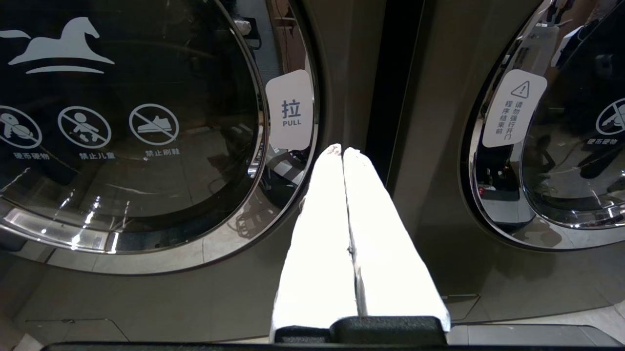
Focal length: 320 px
Q1. What is the depth value of the point at 48,66?
A1. ~326 mm

Q2. In terms of distance to the camera, which is greater: the point at 481,243 or the point at 366,58?
A2. the point at 481,243

Q3. Camera distance of the point at 177,236?
A3. ~486 mm

Q4. Compare the point at 466,139 with the point at 531,33: which one is closer to the camera?
A4. the point at 531,33

Q5. the camera and the point at 559,80 less than 200 mm apart? Write 1 for yes and 0 for no.
A5. 0

